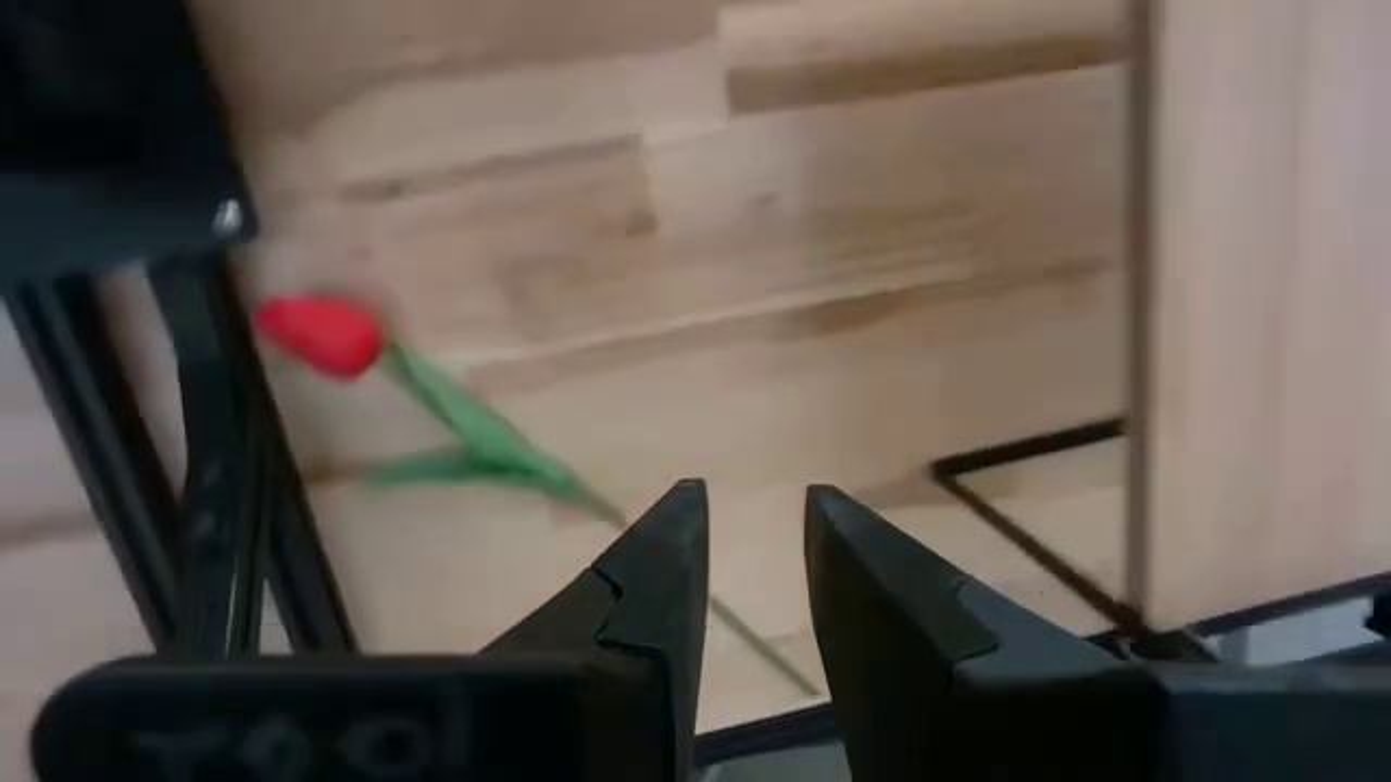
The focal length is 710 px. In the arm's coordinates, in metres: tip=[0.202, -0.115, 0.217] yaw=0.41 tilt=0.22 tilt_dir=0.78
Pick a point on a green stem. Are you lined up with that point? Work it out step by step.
Green stem: at (483, 435)
Going straight down, the gripper lands at: (621, 310)
Gap right in the image ≈ -0.065 m
Gap up in the image ≈ -0.058 m
Image right, in the arm's axes = (cos(yaw), sin(yaw)) = (cos(0.41), sin(0.41)) = (0.917, 0.399)
Image up, in the arm's axes = (-sin(yaw), cos(yaw)) = (-0.399, 0.917)
Move = gap right * image right + gap up * image up = -0.065 * (0.917, 0.399) + (-0.058) * (-0.399, 0.917) = (-0.036, -0.079) m
Goal = tip + move = (0.202, -0.115) + (-0.036, -0.079) = (0.166, -0.194) m
Distance to move = sqrt((-0.036)^2 + (-0.079)^2) = 0.087 m
Lined up (within 0.02 m)? 0.087 >= 0.02, so no
